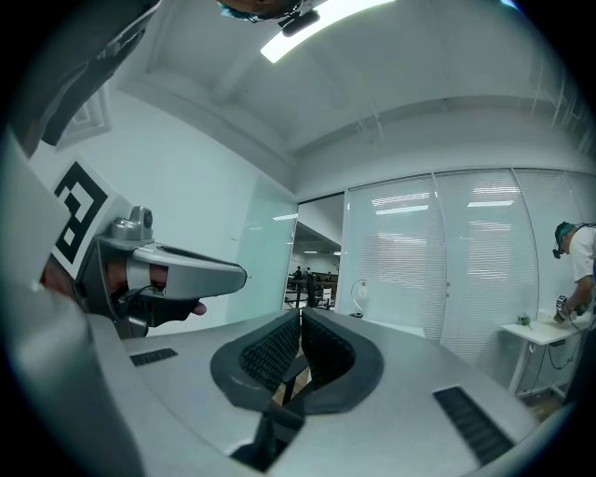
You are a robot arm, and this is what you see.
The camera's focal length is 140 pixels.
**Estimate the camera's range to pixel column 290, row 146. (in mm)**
2438 millimeters.

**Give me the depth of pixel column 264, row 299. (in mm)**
That's 1910 millimeters.

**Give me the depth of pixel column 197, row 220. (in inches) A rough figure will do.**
Approximately 54 inches.

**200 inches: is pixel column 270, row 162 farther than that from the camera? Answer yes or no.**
No.

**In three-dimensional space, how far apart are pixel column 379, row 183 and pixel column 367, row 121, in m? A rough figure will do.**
The distance is about 1.14 meters.

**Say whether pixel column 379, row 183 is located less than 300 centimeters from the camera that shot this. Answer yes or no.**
Yes.

